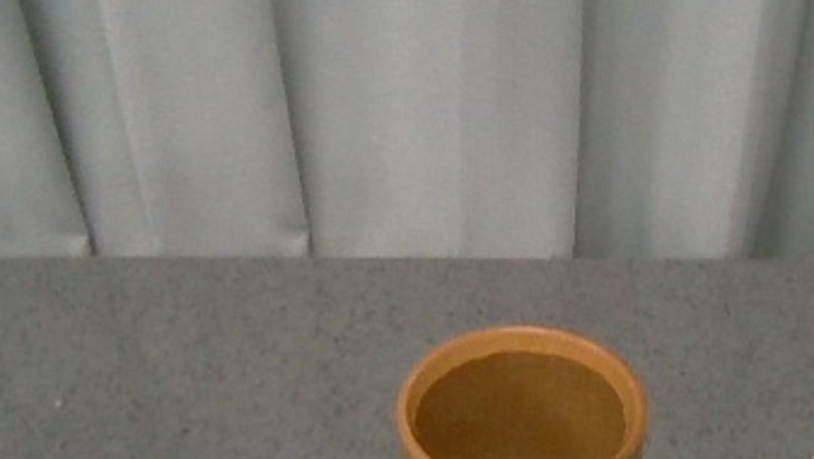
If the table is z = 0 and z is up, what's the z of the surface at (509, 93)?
113 mm
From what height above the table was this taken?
339 mm
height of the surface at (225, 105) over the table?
107 mm
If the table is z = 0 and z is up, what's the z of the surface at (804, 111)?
75 mm
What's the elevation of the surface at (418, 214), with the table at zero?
27 mm
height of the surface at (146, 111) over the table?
105 mm
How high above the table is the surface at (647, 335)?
0 mm
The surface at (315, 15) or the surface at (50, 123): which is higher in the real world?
the surface at (315, 15)
